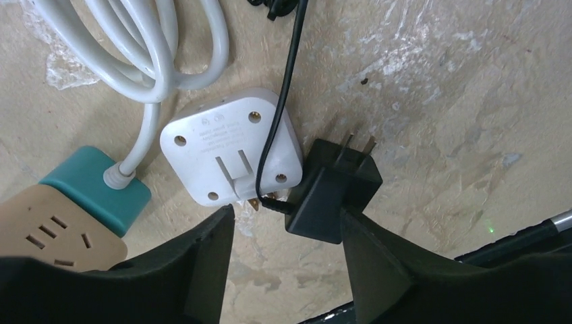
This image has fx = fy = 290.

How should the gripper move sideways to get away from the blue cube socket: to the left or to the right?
right
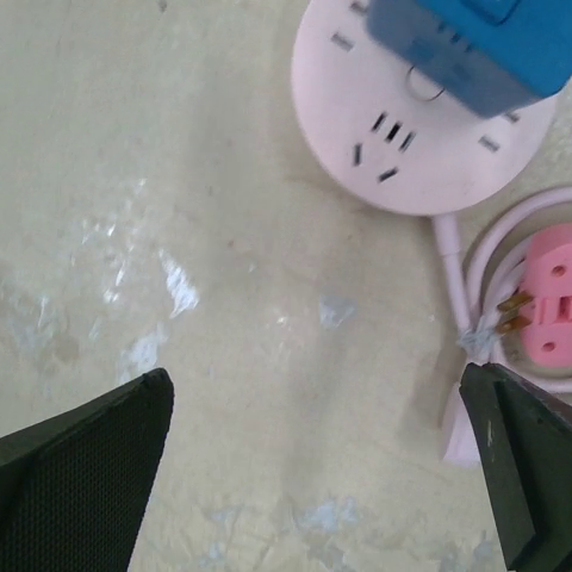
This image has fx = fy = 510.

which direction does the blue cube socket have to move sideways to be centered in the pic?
left
